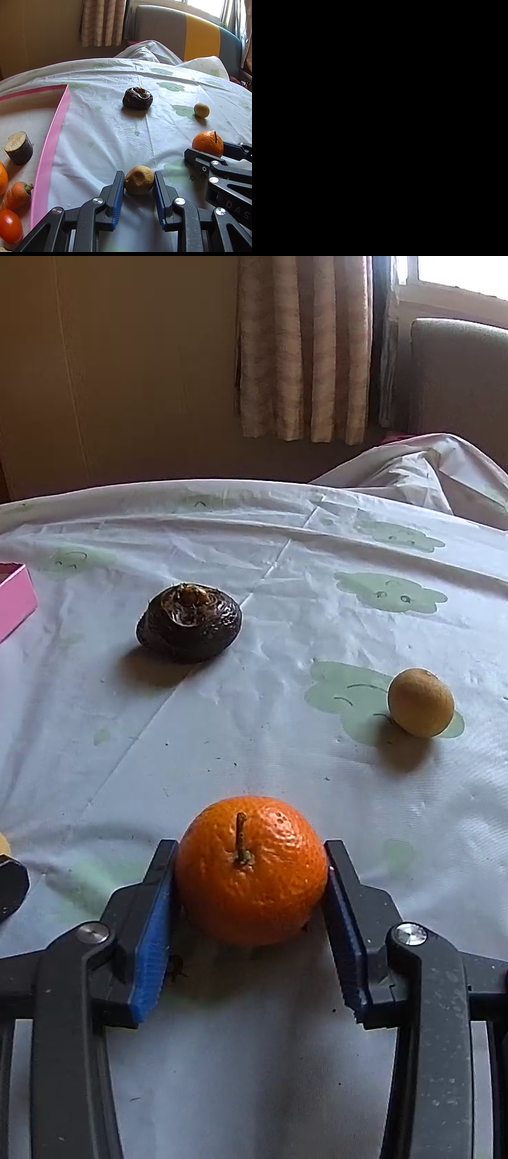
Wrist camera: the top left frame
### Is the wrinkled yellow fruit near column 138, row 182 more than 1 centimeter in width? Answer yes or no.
Yes.

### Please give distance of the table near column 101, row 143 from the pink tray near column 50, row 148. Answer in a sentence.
The actual distance between the table near column 101, row 143 and the pink tray near column 50, row 148 is close to 5.8 centimeters.

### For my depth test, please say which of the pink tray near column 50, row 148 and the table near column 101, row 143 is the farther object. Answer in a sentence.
In terms of distance to the camera, between the pink tray near column 50, row 148 and the table near column 101, row 143 the larger belongs to the table.

